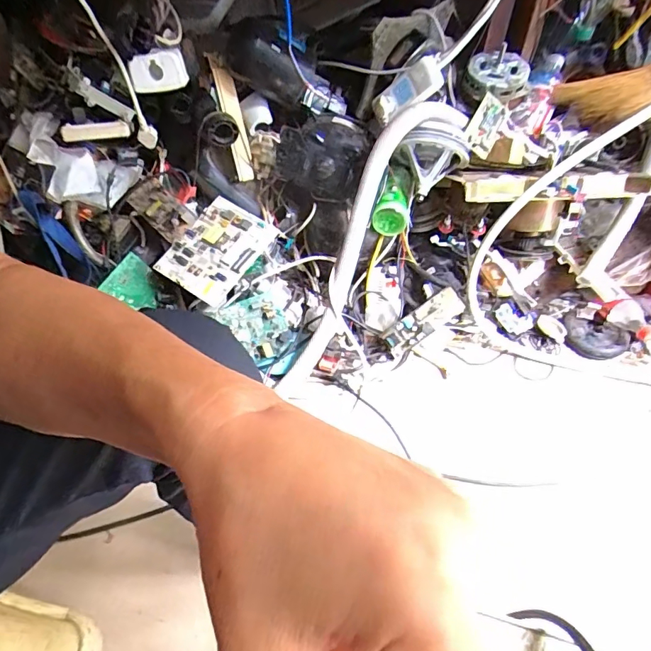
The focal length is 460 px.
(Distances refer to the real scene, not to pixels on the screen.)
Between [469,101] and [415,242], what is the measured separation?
29.6cm

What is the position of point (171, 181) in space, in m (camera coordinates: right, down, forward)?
(-0.323, -0.300, 0.960)

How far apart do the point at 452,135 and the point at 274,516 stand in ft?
2.764

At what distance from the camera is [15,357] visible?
0.804ft

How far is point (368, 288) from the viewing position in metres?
0.987

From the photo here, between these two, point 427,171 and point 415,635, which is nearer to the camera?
point 415,635

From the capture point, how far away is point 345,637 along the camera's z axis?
0.419 ft

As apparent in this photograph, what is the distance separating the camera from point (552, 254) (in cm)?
97.5

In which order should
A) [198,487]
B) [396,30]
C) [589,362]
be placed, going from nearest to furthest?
[198,487] → [396,30] → [589,362]

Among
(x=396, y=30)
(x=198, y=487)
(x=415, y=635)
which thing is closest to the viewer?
(x=415, y=635)

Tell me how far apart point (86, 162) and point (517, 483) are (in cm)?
93.8

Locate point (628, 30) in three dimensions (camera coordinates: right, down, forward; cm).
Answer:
(56.4, -54.8, 85.4)

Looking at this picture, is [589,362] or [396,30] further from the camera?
[589,362]

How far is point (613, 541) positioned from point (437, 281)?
0.542 meters

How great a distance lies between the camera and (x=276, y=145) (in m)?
0.904

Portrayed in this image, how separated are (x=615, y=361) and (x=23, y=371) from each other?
1052 mm

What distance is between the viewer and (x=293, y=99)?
89.0 cm

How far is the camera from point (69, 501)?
31.9 centimetres

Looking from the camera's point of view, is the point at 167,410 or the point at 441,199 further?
the point at 441,199

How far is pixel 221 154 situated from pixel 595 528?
1.016 meters

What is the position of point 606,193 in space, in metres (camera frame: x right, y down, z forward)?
(0.542, -0.254, 0.886)

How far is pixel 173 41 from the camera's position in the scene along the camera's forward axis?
0.762 m

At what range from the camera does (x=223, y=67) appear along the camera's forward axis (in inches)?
33.99
